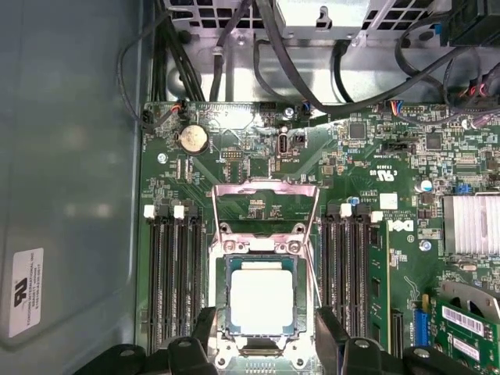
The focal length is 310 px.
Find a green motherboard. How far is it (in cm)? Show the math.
Pixel: (245, 226)
Edges: (139, 236), (451, 240)
Size in the image = √((451 − 139)² + (240 − 236)²) = 312 px
True size ≈ 22.9 cm
Depth = focal length × true size / size in the image = 310 × 22.9 / 312 = 22.8 cm
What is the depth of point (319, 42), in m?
0.254
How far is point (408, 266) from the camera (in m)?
0.227
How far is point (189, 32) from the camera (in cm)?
25.2
